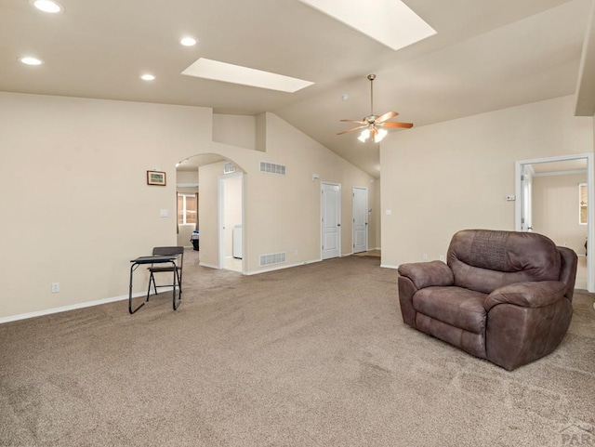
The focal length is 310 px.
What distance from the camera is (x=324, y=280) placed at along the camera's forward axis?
5.66 metres

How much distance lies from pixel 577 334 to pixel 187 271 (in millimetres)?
6324

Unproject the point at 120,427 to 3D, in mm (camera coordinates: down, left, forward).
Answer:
(1185, 1031, 1791)

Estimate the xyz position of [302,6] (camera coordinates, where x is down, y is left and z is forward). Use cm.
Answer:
(-193, -5, 274)

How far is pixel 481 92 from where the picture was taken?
15.7 ft

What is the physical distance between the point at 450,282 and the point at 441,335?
701 millimetres

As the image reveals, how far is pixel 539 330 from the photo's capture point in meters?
2.39

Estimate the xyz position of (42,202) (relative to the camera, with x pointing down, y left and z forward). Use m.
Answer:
(-0.27, 3.21, 3.87)

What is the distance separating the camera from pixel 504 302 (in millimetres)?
2383

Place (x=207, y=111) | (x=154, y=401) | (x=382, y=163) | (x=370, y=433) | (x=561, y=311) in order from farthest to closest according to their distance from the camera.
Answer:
1. (x=382, y=163)
2. (x=207, y=111)
3. (x=561, y=311)
4. (x=154, y=401)
5. (x=370, y=433)

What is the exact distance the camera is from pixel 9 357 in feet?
8.80

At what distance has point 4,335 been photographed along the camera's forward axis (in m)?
3.21

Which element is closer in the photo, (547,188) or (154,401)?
(154,401)

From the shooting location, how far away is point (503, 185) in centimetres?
527

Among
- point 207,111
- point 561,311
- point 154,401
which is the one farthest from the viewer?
point 207,111

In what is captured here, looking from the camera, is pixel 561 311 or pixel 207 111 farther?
pixel 207 111

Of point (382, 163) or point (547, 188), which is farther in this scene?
point (547, 188)

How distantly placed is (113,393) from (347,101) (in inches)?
208

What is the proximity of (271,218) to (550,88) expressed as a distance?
509cm

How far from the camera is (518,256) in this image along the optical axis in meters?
2.88

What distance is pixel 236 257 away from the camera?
8.38m

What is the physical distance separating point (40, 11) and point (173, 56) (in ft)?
3.75

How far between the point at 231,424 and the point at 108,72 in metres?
3.78
